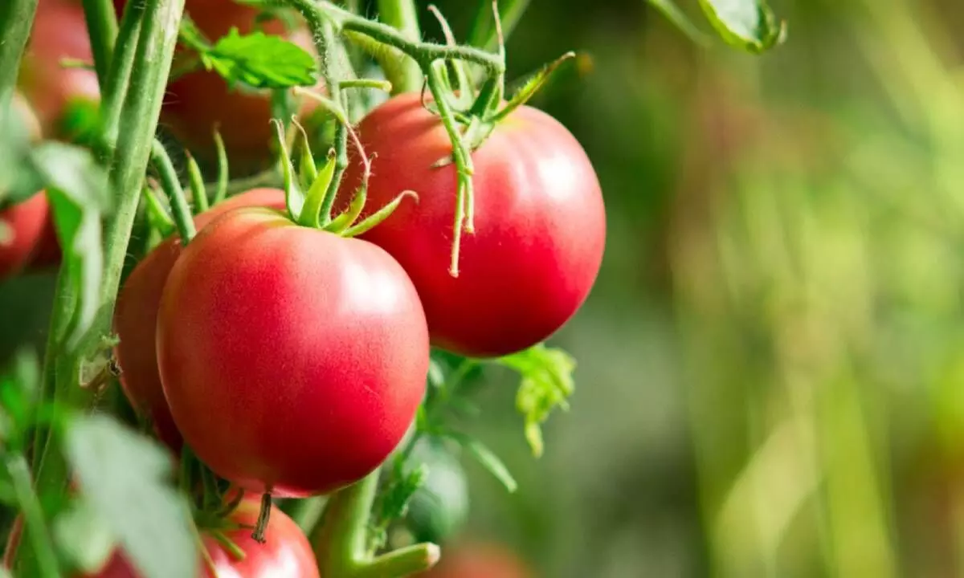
Q: What's the camera depth reading for the red tomato located at (290, 353), in centimetres? Leave out the unit.
A: 40.3
Q: Measure the straight-line distance from the point at (414, 196) to the red tomato located at (290, 353). Answer in centimetres. Leave out the unit.
A: 6.3
Q: Quick one: depth of the point at (313, 213), in centimetres? Leave out the unit.
A: 42.9
Q: Along the viewing direction, how far away is the point at (291, 388), in centimetres? Leave out the unit.
A: 40.3
Q: What's the camera's distance to the point at (352, 287), in centimetres? Leave out the unit.
A: 41.0
Q: What depth does the camera see the point at (414, 196) at, in centimetres? Leave out the unit.
A: 43.9
